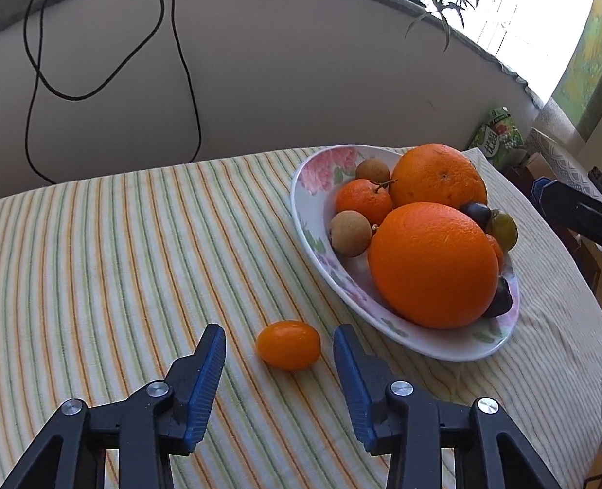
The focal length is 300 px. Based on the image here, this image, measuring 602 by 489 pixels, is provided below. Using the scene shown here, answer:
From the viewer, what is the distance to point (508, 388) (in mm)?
150

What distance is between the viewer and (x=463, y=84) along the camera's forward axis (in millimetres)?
544

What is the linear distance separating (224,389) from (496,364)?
17.6 cm

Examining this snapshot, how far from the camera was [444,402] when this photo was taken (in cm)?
7.3

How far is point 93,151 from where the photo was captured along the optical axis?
314 mm

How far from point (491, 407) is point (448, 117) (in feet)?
2.376

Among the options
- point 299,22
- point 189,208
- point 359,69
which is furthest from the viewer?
point 359,69

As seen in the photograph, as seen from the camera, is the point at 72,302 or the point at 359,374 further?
the point at 72,302

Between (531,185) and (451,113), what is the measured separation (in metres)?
0.305

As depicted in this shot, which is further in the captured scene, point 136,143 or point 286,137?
point 286,137

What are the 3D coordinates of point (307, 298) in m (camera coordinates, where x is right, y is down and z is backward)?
(0.004, 0.030, -0.162)

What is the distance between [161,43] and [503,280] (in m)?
0.399

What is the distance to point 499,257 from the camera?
0.541 ft

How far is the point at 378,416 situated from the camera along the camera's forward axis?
0.229ft

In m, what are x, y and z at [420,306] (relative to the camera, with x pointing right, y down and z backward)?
(0.058, 0.029, -0.133)

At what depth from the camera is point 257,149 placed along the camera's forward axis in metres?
0.466

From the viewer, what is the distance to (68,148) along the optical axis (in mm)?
288

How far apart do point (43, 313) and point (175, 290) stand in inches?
2.99

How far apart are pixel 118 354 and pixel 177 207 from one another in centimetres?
10.1

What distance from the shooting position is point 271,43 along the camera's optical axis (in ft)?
1.090

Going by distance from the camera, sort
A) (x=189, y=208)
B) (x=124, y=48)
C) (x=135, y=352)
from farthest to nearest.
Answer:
(x=124, y=48) → (x=189, y=208) → (x=135, y=352)

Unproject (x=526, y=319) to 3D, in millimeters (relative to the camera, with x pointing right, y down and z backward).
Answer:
(196, 61, -198)

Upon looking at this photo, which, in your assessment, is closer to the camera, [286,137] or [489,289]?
[489,289]
